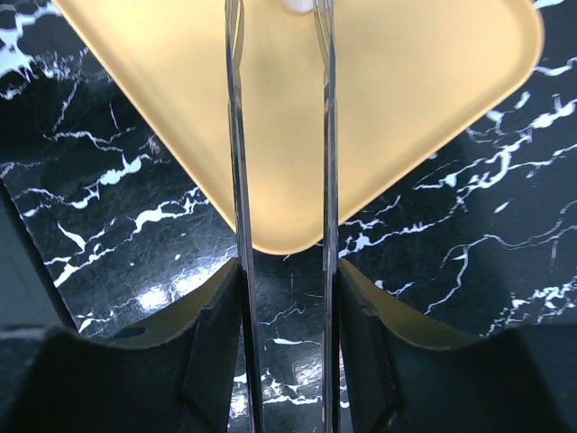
In the real scene, the surface at x=126, y=130 and the surface at x=171, y=23 are separated by 70 mm, point to point.
Relative to the camera, the surface at x=171, y=23 sits at a depth of 211 mm.
The vector from the surface at x=386, y=336 to the surface at x=228, y=207 has a length of 163 mm.
The camera is separated from the surface at x=228, y=207 by 219 mm.
